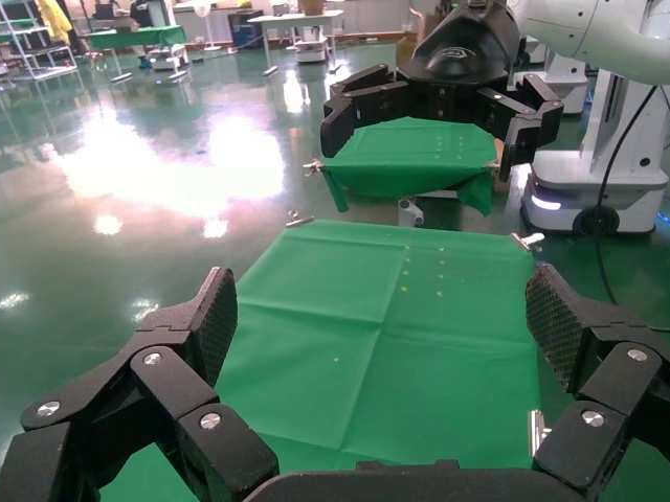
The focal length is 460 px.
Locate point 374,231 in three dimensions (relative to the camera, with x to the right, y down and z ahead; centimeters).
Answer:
(10.1, -4.9, 115.9)

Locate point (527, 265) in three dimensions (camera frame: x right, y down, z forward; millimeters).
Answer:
(427, 32, 993)

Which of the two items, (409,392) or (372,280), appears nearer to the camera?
(409,392)

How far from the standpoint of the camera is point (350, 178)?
1.77m

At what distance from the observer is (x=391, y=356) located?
2.496ft

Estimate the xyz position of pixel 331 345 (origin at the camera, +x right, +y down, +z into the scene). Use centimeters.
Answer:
(-0.5, 16.4, 78.7)

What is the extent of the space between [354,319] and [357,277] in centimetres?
14.2

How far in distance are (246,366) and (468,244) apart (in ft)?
1.98

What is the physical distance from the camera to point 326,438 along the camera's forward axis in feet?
2.07

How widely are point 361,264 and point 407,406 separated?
40.2cm

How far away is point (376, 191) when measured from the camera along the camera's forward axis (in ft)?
5.81

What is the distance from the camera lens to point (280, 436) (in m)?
0.63

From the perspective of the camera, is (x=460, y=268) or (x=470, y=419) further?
(x=460, y=268)

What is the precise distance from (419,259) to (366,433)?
47.3 cm

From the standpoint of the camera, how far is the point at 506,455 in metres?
0.60

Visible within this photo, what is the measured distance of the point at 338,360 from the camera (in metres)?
0.76

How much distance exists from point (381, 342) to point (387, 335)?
21 millimetres

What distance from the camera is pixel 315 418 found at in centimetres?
65.9

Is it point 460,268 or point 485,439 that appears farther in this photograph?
point 460,268

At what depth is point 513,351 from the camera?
2.510ft

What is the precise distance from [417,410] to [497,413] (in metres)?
0.12
